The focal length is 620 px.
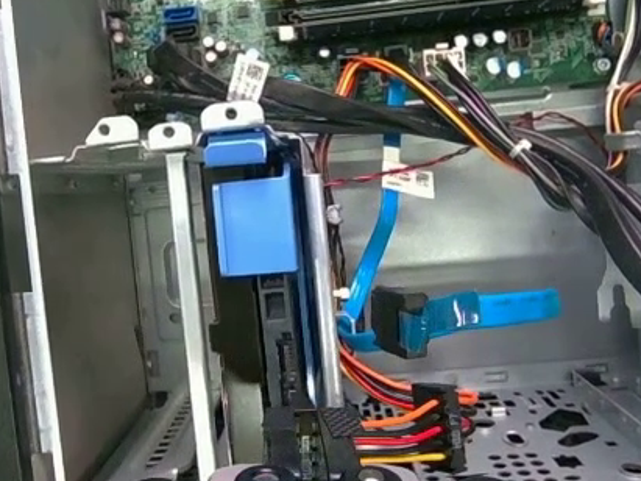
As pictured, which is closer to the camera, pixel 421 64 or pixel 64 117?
pixel 64 117

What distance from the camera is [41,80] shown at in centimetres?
21.0

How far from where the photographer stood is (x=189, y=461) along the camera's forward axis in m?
0.231

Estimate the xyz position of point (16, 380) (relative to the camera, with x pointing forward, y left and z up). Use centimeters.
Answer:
(16.0, 8.1, -3.7)

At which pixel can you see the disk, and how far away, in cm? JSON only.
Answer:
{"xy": [248, 214], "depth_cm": 17.0}

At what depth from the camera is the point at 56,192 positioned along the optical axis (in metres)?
0.224

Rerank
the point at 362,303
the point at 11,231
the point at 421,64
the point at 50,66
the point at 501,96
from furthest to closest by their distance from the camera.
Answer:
the point at 501,96
the point at 421,64
the point at 362,303
the point at 50,66
the point at 11,231

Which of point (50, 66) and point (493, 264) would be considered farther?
point (493, 264)

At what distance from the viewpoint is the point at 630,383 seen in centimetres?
32.3

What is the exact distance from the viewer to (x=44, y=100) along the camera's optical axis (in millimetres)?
212

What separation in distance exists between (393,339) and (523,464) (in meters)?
0.081

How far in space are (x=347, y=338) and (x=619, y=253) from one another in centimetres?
9.8

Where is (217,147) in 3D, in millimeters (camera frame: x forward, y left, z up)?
(163, 28, 25)

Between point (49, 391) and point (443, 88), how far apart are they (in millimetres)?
198

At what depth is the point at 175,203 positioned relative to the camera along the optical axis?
0.566 feet

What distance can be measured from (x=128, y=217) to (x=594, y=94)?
0.800 ft

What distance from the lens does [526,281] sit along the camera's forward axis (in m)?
0.331

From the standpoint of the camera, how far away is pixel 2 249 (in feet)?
0.517
